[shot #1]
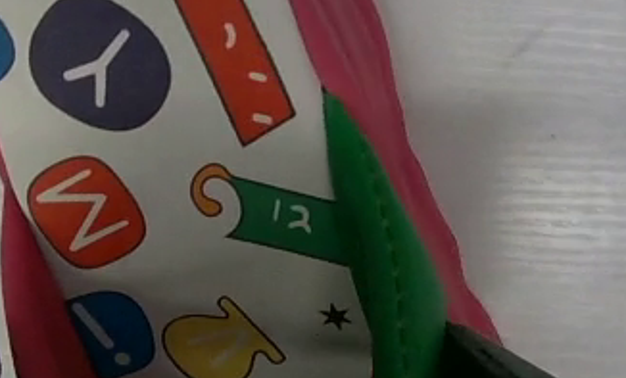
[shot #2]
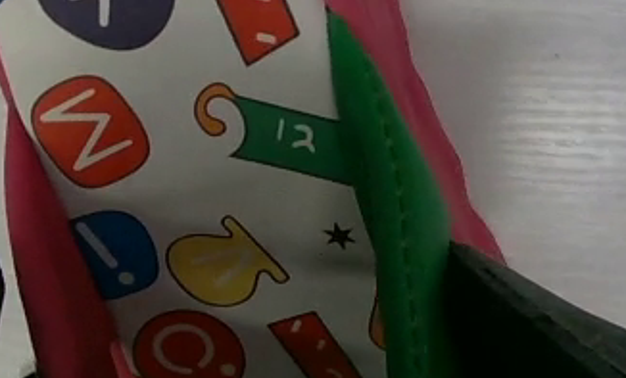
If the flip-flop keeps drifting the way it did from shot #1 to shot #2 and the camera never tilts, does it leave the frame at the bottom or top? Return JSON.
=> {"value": "top"}
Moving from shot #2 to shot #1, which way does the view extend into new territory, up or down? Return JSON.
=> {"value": "up"}
